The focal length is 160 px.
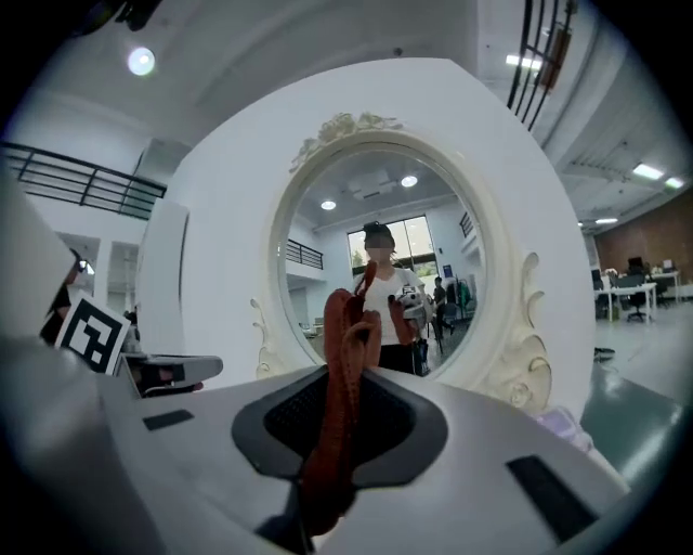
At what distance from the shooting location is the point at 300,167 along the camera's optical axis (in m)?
0.361

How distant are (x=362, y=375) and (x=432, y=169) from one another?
1.297 ft

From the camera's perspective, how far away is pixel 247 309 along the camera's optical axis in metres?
0.405

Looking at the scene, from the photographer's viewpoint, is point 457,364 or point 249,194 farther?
point 249,194

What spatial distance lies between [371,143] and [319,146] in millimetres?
130

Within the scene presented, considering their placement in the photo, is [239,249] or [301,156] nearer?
[301,156]

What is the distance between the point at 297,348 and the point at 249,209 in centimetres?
43.4

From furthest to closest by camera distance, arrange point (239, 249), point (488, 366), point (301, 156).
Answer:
point (239, 249), point (301, 156), point (488, 366)

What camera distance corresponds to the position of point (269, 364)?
0.360 meters

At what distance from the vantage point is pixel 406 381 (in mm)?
79

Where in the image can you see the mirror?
(380, 248)

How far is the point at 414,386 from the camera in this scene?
0.070 m

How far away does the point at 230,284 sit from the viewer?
0.456m

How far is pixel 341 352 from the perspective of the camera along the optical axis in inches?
3.93

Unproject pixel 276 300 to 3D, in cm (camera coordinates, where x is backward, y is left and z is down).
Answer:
(-36.7, 16.7, 4.3)

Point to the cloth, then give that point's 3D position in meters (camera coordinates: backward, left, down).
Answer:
(344, 358), at (-0.098, 0.001, 0.048)

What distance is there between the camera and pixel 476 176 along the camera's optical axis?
0.691 feet

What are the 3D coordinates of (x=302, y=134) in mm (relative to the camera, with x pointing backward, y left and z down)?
(-385, 134, -446)

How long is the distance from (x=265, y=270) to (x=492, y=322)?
1.516 feet
